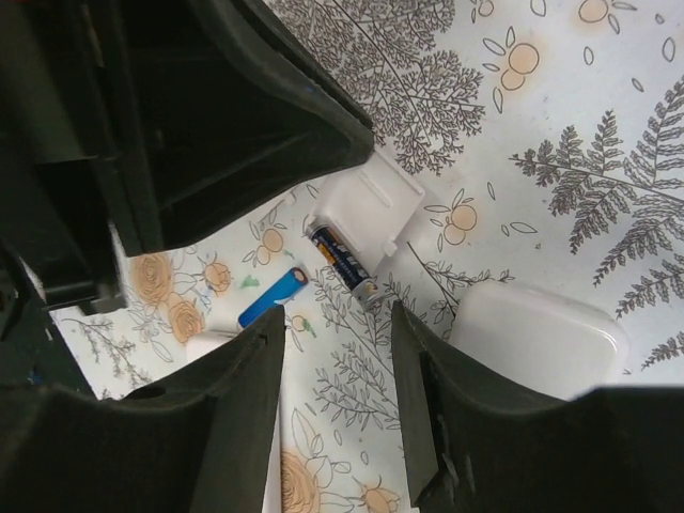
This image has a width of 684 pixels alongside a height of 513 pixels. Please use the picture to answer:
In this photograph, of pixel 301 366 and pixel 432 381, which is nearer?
pixel 432 381

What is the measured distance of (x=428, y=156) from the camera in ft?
0.553

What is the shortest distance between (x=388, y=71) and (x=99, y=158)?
5.22 inches

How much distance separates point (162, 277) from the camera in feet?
0.832

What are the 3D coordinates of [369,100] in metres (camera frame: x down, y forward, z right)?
(-0.069, 0.179, 0.011)

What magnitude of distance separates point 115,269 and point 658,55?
0.170 meters

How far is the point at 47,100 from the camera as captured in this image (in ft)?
0.201

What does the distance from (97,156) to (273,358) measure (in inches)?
2.70

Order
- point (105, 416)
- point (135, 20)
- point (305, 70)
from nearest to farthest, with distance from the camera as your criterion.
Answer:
point (105, 416) < point (135, 20) < point (305, 70)

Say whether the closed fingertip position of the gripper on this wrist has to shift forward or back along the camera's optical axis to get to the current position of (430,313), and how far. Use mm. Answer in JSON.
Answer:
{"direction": "forward", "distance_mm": 24}

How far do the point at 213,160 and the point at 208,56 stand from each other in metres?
0.036

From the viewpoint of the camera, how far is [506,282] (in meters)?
0.157

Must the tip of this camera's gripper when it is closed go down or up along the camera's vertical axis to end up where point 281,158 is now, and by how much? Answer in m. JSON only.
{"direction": "up", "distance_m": 0.050}

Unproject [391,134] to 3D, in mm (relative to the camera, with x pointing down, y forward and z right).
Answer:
(-53, 175, 21)

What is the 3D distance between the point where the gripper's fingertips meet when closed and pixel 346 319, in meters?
0.044

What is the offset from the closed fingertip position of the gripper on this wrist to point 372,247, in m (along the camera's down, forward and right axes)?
(-0.024, 0.013, 0.013)

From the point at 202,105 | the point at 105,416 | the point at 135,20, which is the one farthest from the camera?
the point at 202,105

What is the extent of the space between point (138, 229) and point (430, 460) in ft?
0.271

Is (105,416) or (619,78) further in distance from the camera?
(619,78)

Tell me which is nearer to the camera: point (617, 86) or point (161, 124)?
point (161, 124)

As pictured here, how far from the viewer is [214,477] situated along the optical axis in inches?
2.63

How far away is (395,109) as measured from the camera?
0.174 meters

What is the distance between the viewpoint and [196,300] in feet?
0.790

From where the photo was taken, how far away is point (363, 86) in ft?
0.590

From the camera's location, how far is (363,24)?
17.8cm

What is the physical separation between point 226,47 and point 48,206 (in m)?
0.041

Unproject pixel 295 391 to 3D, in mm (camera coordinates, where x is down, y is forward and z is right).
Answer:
(65, 210, -23)
